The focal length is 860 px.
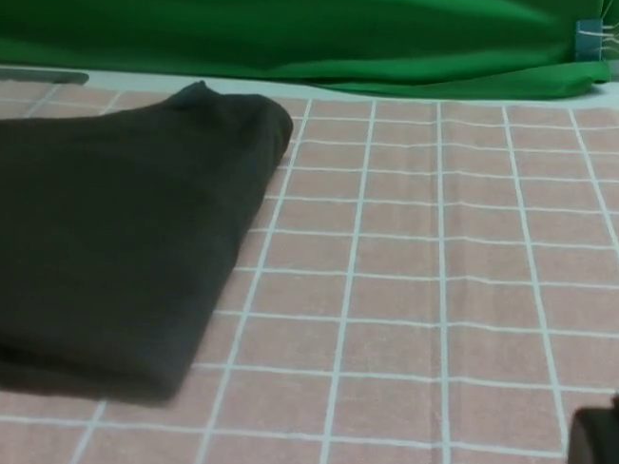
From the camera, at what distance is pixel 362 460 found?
33.2cm

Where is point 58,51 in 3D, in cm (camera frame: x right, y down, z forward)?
(-19.8, -14.3, 70.1)

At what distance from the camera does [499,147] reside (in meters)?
0.567

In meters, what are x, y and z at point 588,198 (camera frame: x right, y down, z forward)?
(0.167, -0.020, 0.508)

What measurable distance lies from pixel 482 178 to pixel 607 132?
11.7 centimetres

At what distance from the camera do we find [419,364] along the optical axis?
1.245 feet

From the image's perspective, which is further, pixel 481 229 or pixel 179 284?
pixel 481 229

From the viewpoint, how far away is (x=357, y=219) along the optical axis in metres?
0.490

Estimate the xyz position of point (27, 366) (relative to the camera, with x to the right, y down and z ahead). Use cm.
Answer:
(-12.1, 5.8, 38.1)

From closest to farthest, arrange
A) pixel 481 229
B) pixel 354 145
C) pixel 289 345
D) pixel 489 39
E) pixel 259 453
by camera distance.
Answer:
pixel 259 453
pixel 289 345
pixel 481 229
pixel 354 145
pixel 489 39

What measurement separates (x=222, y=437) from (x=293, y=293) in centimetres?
10.2

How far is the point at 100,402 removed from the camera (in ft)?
1.193

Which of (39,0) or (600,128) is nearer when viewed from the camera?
(600,128)

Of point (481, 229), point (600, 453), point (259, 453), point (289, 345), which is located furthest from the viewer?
point (481, 229)

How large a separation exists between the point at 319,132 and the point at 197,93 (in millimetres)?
90

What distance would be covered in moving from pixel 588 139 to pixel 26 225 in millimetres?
363

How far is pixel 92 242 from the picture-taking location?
0.419 meters

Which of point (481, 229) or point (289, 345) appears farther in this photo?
point (481, 229)

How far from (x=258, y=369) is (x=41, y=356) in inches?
3.68

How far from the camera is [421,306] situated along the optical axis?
417 mm

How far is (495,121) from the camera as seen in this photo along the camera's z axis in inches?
23.81

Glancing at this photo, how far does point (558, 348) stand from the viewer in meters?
0.386

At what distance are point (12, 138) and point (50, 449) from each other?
0.241m
